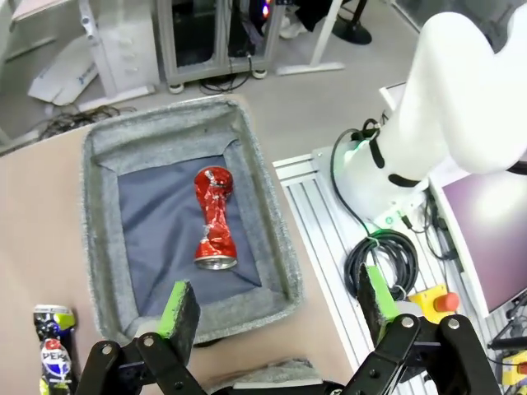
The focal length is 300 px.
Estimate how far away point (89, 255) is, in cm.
28.1
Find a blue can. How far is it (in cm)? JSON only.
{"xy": [50, 362], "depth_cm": 25.3}
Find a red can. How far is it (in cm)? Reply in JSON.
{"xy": [214, 218], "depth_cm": 35.7}
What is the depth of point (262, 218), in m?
0.404
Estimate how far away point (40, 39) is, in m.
1.576
